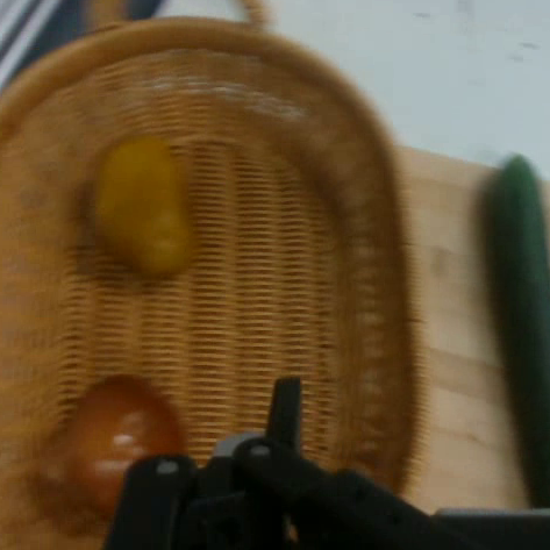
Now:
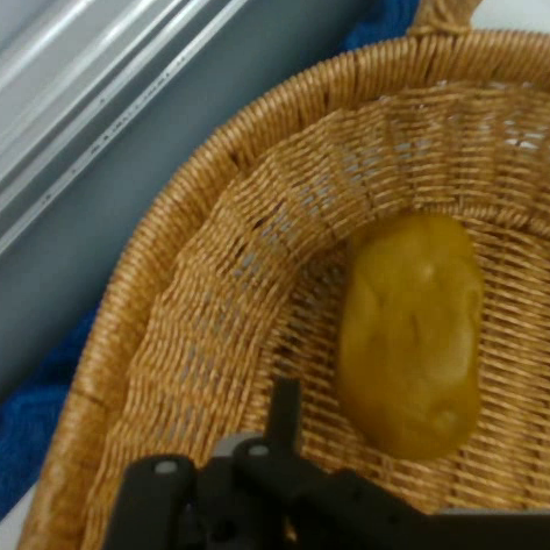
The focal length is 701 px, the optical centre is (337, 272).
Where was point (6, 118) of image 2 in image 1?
out of view
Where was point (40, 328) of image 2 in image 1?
out of view
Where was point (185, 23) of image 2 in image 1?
out of view
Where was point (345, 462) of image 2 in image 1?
[130, 303]
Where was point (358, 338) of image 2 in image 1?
[106, 212]
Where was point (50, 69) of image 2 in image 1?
out of view
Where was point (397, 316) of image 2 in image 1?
[125, 193]
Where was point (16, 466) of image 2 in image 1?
out of view
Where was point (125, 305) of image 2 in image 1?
out of view
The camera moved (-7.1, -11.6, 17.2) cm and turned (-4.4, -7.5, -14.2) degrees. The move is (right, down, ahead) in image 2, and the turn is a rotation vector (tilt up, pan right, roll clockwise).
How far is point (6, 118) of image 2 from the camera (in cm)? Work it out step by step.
Match in image 1: out of view, so can't triangulate
Depth by eye ≈ 39.5 cm
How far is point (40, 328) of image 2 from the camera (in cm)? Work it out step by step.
Match in image 1: out of view, so can't triangulate
Depth by eye ≈ 55.2 cm
